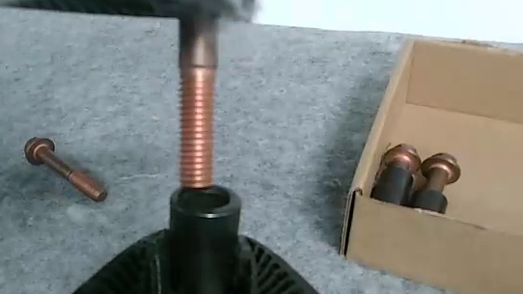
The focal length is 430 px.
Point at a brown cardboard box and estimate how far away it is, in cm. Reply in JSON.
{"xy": [426, 237], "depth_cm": 18.5}
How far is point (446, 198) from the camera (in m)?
0.243
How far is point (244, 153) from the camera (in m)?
0.286
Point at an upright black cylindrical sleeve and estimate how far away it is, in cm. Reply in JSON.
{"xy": [206, 218], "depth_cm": 10.7}
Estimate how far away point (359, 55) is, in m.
0.377
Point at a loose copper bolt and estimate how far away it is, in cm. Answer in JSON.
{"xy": [65, 170], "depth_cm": 26.8}
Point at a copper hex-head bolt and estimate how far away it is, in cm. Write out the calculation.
Pixel: (196, 111)
Endpoints: (198, 17), (198, 187)
Size in pixels = 187 - 17 = 170 px
Real size ≈ 4.2 cm
Distance from the camera = focal length × real size / size in pixels = 430 × 4.2 / 170 = 10.6 cm
